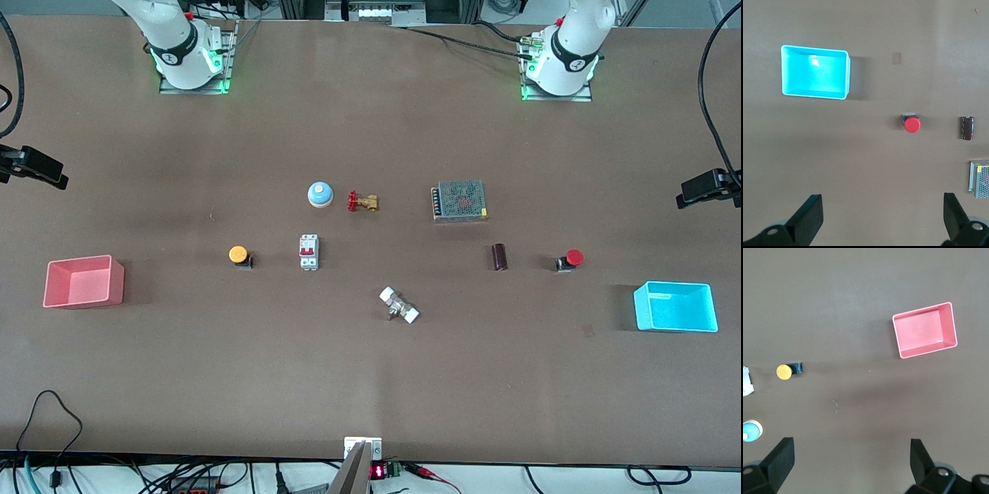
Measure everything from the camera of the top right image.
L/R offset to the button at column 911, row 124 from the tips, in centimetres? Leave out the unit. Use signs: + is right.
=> 4.3
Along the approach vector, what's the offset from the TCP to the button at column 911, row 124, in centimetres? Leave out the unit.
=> 32.9
